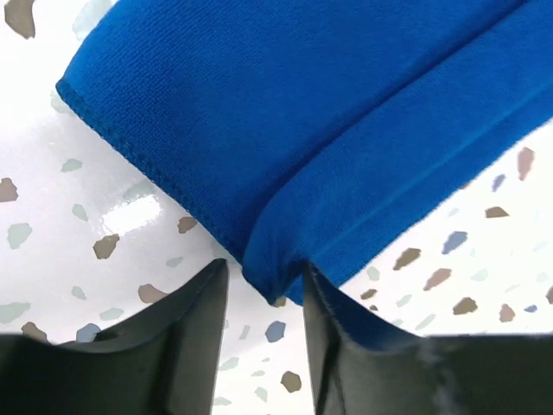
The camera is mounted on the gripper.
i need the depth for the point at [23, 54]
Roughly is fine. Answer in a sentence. Looking through the camera, the point at [23, 54] is about 12 cm away.
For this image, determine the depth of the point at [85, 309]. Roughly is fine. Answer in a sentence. The z-distance from the camera to the point at [85, 309] is 17 cm.
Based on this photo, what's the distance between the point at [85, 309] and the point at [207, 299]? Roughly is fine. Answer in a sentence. The distance from the point at [85, 309] to the point at [207, 299] is 10 cm.
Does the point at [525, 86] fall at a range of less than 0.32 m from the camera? yes
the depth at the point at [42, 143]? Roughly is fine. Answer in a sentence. Measured from the camera, the point at [42, 143] is 14 cm away.
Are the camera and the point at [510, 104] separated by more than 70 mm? yes
